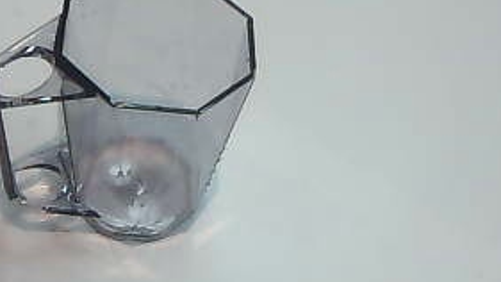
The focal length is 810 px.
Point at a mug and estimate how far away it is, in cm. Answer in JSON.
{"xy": [145, 50], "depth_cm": 35.6}
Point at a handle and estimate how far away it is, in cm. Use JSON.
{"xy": [59, 88], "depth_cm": 29.8}
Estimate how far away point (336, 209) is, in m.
0.400
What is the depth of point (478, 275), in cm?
38.6
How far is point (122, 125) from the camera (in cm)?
30.3
